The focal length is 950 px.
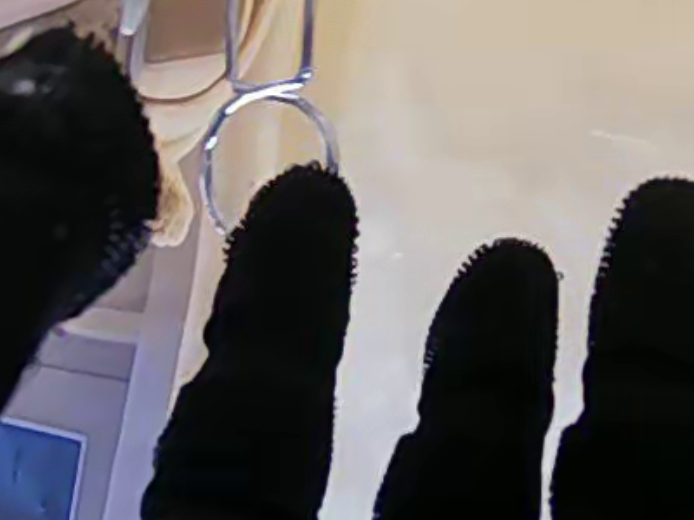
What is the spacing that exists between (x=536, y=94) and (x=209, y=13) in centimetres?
22.6

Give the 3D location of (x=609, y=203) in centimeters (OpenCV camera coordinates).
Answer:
(11.0, -2.4, 39.6)

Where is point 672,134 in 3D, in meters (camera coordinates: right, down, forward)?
(0.132, -0.051, 0.384)

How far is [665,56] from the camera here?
0.389 m

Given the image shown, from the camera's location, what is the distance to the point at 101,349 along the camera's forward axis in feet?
1.876

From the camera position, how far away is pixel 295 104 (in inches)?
19.64

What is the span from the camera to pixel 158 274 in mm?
547

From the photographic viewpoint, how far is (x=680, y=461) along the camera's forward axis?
4.02 inches

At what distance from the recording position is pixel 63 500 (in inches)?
23.15

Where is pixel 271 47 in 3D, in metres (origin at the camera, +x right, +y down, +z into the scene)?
(-0.041, -0.116, 0.517)

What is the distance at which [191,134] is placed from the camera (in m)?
0.545

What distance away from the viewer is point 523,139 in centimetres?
42.1

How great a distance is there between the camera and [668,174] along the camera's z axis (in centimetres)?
38.4
